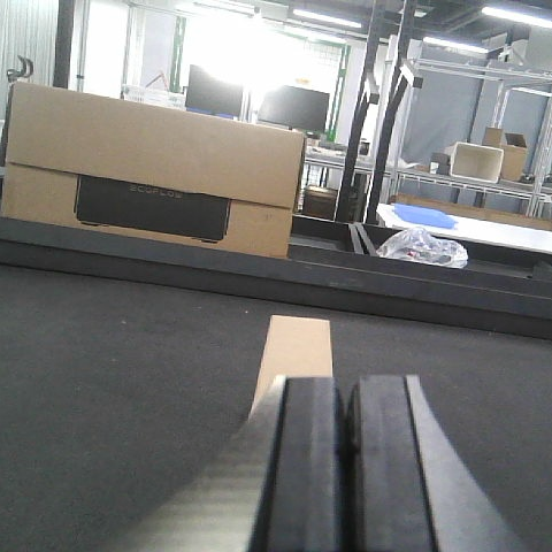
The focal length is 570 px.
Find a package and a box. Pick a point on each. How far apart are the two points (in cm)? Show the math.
Package: at (413, 244), depth ≈ 178.7 cm
Box: at (99, 163), depth ≈ 92.7 cm
Offset in the image plane ≈ 63.6 cm
Depth offset = 178.7 − 92.7 = 86.0 cm
Straight-line distance = √(offset in the image plane² + depth offset²) = √(63.6² + 86.0²) = 107.0 cm
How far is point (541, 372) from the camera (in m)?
0.887
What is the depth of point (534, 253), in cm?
213.1
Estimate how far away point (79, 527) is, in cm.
43.1
